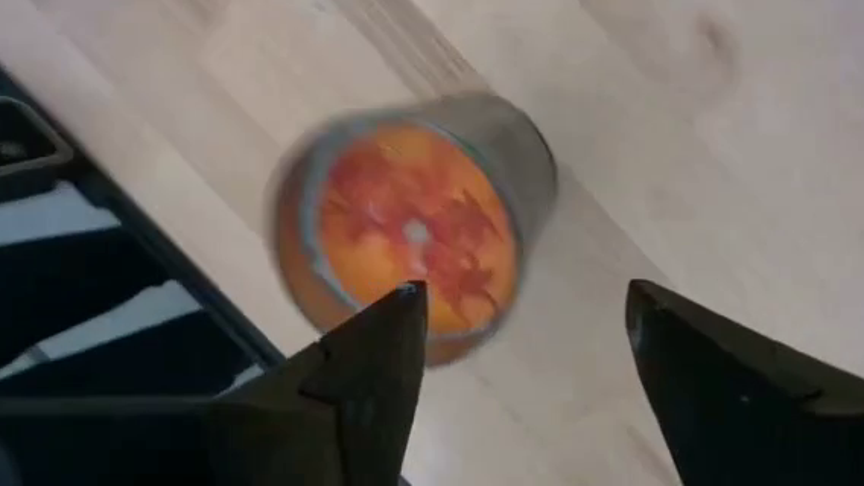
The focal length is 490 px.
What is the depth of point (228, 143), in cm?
24.8
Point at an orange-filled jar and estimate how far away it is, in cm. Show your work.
Pixel: (416, 197)
Opposite edges: (287, 166), (526, 258)
Span in the image = sqrt((526 - 287)**2 + (258 - 166)**2) = 256 px
True span ~ 7.4 cm
Distance = focal length * true span / span in the image = 490 * 7.4 / 256 = 14.2 cm
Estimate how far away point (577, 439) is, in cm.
25.0
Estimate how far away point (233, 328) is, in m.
0.285
